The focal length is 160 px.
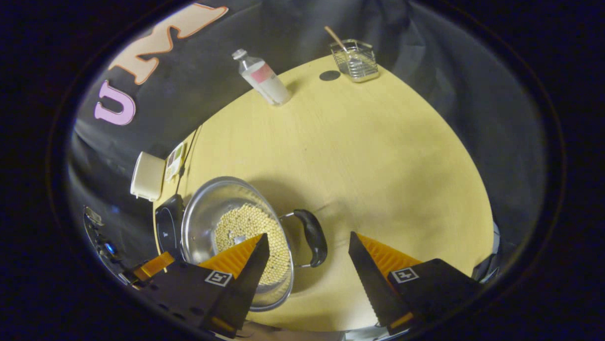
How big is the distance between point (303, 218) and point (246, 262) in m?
0.095

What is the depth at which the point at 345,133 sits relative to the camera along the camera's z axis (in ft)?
0.868

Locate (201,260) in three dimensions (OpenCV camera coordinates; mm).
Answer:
(-227, 224, 245)

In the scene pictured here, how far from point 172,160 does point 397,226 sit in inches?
31.84

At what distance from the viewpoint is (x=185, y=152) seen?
523mm

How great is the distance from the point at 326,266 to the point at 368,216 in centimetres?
10.7

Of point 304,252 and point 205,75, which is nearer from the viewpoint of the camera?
point 304,252

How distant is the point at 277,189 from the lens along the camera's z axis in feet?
0.919

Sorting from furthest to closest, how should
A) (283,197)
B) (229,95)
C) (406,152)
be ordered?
(229,95), (283,197), (406,152)

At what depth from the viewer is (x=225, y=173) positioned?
0.359 m

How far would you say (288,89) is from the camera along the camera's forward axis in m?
0.383

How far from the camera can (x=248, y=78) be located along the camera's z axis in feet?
0.885

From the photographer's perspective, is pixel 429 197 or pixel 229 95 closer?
pixel 429 197

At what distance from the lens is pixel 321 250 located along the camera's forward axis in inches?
6.20

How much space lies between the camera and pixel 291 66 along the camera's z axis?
0.413 metres

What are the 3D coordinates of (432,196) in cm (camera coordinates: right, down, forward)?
(18.7, 4.2, 16.9)

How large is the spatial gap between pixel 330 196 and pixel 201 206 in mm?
256

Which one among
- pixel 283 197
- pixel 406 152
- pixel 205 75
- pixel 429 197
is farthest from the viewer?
pixel 205 75

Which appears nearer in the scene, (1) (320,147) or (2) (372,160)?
(2) (372,160)

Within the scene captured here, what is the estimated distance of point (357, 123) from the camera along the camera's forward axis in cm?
26.2

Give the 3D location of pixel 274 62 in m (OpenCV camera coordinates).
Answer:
(-0.091, -0.387, 0.387)

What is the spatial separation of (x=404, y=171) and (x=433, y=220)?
96 mm

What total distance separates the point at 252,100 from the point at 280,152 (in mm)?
267
